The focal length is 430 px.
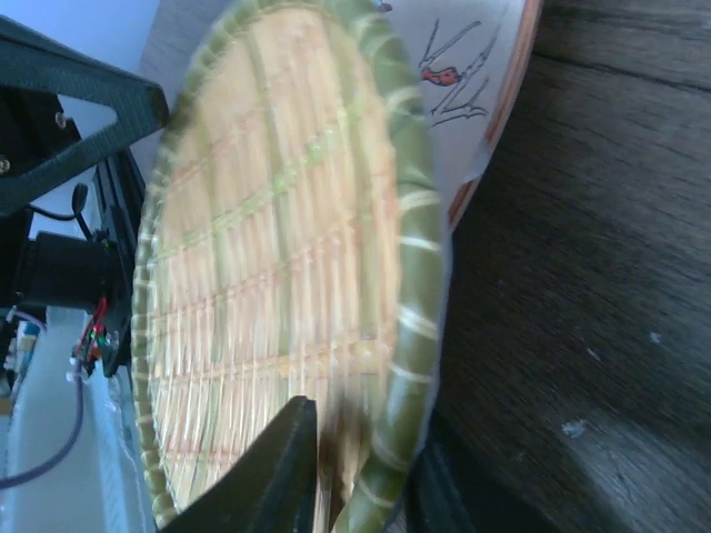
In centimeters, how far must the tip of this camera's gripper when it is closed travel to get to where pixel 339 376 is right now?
1.3

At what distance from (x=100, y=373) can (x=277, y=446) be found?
0.370 m

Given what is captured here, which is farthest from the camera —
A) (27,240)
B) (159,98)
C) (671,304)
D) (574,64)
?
(27,240)

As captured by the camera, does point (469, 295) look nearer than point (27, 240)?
Yes

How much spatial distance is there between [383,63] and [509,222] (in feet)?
0.180

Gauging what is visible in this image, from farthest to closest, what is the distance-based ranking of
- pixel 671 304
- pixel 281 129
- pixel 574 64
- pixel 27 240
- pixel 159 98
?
pixel 27 240 → pixel 159 98 → pixel 281 129 → pixel 574 64 → pixel 671 304

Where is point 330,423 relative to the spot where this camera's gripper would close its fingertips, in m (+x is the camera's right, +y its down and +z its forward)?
(-0.007, 0.002, 0.005)

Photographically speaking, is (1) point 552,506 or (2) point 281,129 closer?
(1) point 552,506

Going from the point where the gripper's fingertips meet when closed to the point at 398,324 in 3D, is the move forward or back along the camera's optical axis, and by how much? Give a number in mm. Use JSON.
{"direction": "back", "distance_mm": 25}

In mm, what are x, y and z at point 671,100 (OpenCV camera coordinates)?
(69, -36, 93)

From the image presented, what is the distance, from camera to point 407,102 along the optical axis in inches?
3.15

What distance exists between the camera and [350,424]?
9.5cm

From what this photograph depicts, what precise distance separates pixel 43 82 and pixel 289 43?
93 millimetres

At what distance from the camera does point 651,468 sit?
0.273 ft

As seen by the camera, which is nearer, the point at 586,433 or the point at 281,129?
the point at 586,433

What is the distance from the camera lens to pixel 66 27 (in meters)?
0.524

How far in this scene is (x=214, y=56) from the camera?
0.502 feet

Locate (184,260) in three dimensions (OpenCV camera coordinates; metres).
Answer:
(-0.071, -0.003, 0.181)

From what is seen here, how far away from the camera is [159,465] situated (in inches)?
6.77

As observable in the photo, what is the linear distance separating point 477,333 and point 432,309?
54 mm

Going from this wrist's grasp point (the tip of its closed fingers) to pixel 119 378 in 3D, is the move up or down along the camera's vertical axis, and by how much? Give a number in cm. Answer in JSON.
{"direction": "down", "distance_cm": 5.1}

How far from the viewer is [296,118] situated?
0.128 meters

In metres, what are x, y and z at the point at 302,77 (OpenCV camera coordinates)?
(-0.015, -0.055, 0.124)

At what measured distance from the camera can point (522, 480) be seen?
3.96 inches

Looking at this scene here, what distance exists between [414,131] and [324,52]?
53mm

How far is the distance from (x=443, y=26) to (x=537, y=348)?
9.6 centimetres

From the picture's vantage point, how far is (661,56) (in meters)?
0.096
